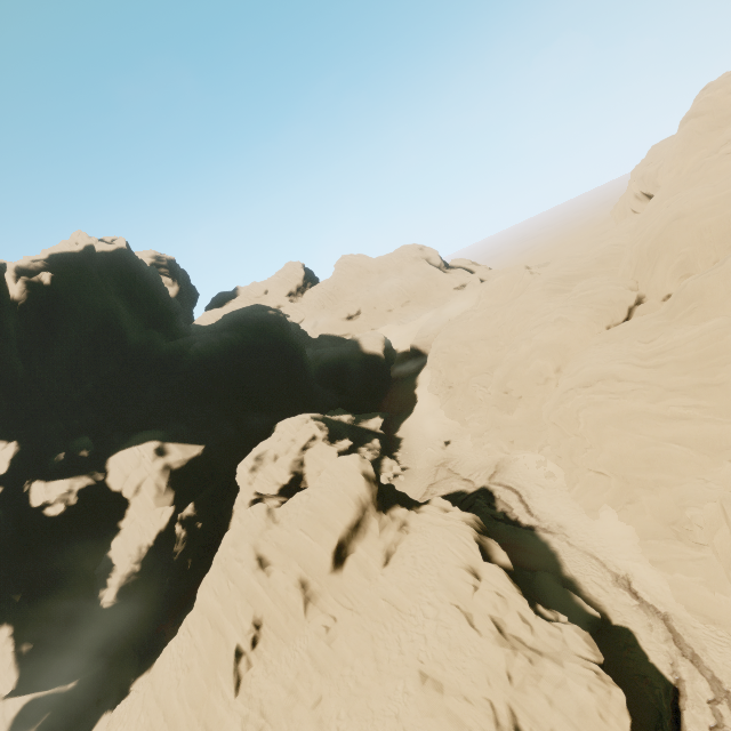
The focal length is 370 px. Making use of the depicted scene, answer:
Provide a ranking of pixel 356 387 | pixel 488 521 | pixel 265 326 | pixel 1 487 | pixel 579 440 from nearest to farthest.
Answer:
pixel 579 440
pixel 488 521
pixel 1 487
pixel 265 326
pixel 356 387

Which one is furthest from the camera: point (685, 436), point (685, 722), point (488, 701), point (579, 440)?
point (579, 440)

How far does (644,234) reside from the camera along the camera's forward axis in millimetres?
31578

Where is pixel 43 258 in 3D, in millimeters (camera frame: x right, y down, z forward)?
(-38624, -12829, 43906)

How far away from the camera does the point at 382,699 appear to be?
15758 mm

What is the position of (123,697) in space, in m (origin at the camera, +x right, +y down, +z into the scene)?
(-22.43, 30.81, 33.94)

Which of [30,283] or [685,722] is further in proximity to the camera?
[30,283]

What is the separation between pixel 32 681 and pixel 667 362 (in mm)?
57407

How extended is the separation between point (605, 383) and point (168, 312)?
62774mm

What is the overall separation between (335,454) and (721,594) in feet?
106

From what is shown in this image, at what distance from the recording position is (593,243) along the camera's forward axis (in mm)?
43375

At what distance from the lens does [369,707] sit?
15.6 m

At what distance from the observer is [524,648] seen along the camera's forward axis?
16.8 meters

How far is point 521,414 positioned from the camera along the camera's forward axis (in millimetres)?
38438

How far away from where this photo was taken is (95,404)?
4675 cm

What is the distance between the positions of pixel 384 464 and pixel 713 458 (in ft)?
103

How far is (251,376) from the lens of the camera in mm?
57594

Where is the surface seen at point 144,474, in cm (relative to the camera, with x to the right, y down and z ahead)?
(-2453, 1211, 4056)

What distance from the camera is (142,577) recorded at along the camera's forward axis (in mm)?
36969

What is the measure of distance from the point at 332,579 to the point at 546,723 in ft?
39.3

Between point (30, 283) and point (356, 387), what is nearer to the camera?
point (30, 283)

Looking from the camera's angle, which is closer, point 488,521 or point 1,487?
point 488,521

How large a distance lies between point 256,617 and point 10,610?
2845cm
